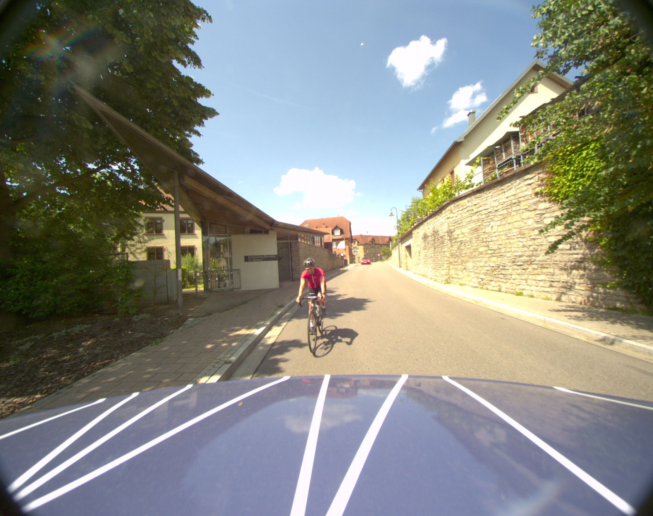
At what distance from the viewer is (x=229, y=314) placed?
704 centimetres

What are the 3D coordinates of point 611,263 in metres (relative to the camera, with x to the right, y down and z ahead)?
(6.30, 0.08, 5.09)

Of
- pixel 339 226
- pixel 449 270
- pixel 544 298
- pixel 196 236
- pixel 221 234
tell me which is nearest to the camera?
pixel 544 298

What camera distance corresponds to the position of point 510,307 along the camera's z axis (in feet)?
21.9

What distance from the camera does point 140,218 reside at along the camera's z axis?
437 inches

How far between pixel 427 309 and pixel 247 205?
730 centimetres

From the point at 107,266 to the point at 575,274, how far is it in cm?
1241

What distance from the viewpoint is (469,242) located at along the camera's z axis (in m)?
9.61

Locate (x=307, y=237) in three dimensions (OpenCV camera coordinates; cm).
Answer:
(-167, -188, 1882)

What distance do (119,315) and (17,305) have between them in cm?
191

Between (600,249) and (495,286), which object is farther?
(495,286)

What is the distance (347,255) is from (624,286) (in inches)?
1816

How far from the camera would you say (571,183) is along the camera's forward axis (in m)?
5.86

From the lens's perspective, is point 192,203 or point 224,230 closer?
point 192,203

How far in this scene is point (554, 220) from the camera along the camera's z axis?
637cm

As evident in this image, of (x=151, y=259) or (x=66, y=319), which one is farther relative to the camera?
(x=151, y=259)

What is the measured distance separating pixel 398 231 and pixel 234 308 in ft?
83.2

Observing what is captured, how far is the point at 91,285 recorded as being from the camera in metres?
6.15

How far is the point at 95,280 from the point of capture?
6.30m

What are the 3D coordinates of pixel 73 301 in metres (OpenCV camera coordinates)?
(-6.54, 1.04, 5.89)

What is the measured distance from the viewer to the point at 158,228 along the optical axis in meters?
29.1

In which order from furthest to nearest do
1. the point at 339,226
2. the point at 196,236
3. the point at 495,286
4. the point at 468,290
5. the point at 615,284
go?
the point at 339,226 → the point at 196,236 → the point at 468,290 → the point at 495,286 → the point at 615,284

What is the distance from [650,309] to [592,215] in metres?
2.47
